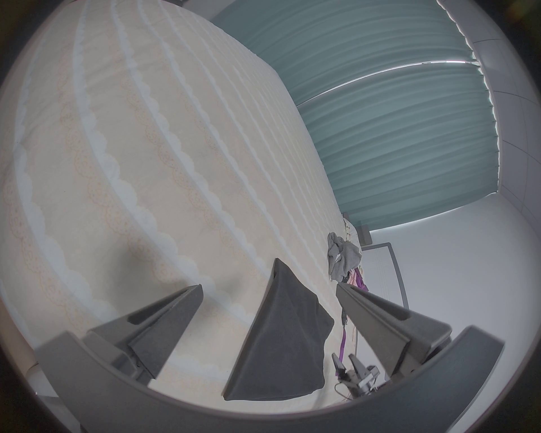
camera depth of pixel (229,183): 20.2 cm.
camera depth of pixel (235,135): 23.9 cm.
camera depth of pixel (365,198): 152.0 cm.
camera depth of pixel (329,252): 56.5 cm.
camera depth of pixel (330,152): 139.8 cm.
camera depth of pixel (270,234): 25.9 cm.
